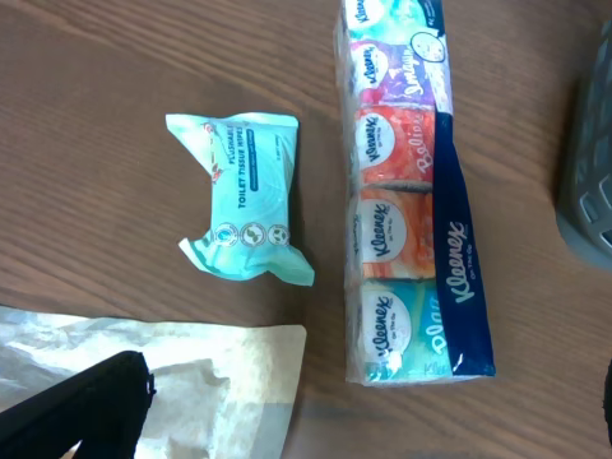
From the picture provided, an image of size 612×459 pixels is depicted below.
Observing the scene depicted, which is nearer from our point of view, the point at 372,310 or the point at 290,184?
the point at 372,310

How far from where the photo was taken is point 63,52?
13.13 inches

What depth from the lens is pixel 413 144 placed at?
0.785 feet

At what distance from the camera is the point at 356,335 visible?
8.76 inches

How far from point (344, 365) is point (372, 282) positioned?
0.232 ft

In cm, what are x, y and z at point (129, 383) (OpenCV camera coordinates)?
(-3.8, 3.4, 9.4)

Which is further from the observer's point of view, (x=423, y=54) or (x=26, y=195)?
(x=26, y=195)

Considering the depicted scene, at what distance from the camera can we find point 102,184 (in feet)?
0.972

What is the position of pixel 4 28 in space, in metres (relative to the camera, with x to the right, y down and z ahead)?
(-0.230, -0.154, 0.340)

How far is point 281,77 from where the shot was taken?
0.329 metres

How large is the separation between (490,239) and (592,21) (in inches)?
9.93

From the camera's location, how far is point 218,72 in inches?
12.98

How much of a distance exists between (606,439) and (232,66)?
36.8 centimetres

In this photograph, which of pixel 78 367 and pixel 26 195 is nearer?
pixel 78 367

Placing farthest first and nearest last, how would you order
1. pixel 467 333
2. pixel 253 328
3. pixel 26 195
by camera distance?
1. pixel 26 195
2. pixel 253 328
3. pixel 467 333

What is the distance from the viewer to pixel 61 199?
11.49 inches

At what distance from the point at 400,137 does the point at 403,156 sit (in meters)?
0.013

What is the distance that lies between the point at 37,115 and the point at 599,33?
0.473m

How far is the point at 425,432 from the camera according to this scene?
0.243 metres

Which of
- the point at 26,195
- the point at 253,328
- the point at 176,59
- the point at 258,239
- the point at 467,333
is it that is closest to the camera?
the point at 467,333

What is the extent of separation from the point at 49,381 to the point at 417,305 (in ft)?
0.662

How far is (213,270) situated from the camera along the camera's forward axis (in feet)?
0.787

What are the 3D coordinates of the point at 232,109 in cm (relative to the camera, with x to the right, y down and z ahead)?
(-5.4, -9.1, 31.8)
